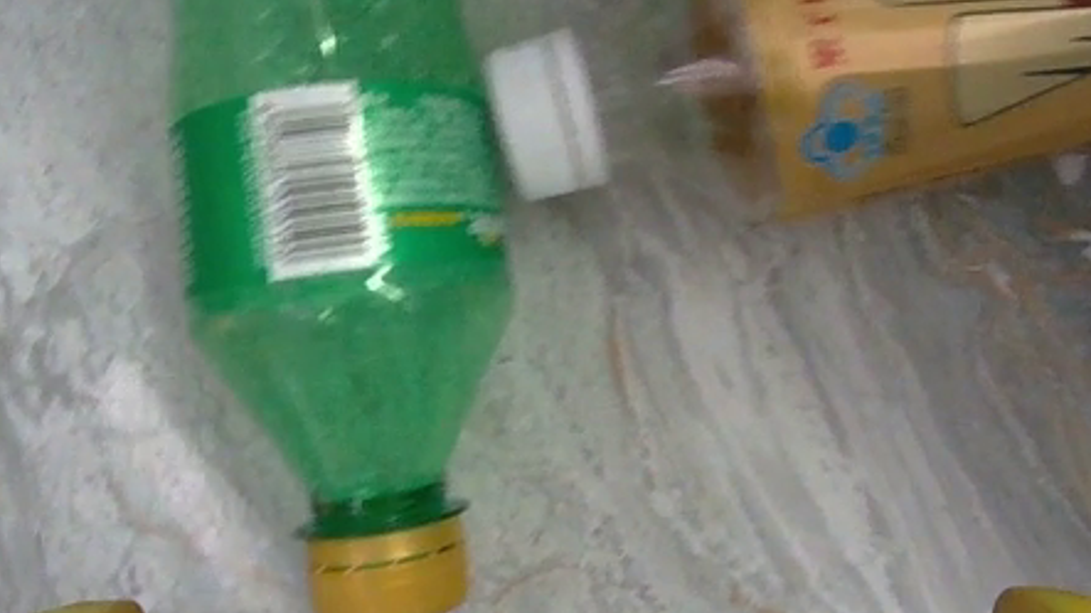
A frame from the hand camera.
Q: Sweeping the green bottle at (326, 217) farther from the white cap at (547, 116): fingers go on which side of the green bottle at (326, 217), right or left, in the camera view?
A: right
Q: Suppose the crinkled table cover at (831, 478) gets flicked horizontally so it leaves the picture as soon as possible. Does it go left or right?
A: right
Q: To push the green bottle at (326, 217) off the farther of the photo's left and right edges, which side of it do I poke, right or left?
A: left
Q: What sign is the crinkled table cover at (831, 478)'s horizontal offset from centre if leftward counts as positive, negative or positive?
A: negative
